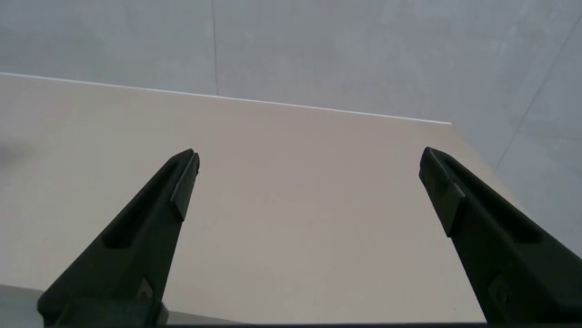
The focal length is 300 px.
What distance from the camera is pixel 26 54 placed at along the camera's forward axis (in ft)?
2.588

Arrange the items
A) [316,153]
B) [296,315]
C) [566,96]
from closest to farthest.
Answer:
[296,315] → [316,153] → [566,96]

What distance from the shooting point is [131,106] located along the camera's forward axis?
2.145 ft

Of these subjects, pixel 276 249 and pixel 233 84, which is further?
pixel 233 84

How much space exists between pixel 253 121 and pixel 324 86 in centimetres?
22.4

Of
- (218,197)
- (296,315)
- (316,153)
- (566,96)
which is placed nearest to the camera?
(296,315)

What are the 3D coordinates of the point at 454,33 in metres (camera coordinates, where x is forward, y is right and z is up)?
(0.644, 0.360, 0.286)

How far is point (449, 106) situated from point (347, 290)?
58.8 cm

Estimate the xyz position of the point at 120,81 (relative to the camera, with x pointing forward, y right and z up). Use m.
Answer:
(0.774, -0.441, 0.216)

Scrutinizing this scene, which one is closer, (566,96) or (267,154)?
(267,154)

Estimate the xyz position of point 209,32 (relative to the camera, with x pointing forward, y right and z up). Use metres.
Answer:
(0.703, -0.189, 0.313)

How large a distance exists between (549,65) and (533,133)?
0.176 metres

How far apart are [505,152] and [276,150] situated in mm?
646

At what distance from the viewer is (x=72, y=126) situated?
1.896 ft

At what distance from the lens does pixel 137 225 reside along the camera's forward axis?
83 millimetres

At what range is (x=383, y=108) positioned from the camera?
2.466 feet

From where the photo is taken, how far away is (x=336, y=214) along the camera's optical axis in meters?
0.439

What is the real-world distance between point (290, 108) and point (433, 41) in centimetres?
35.1

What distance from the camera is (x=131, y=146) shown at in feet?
1.764

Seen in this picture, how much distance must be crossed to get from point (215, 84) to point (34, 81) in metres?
0.435

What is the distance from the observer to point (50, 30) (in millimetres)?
745

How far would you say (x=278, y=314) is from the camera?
31.9 cm

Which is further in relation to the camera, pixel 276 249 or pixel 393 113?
pixel 393 113
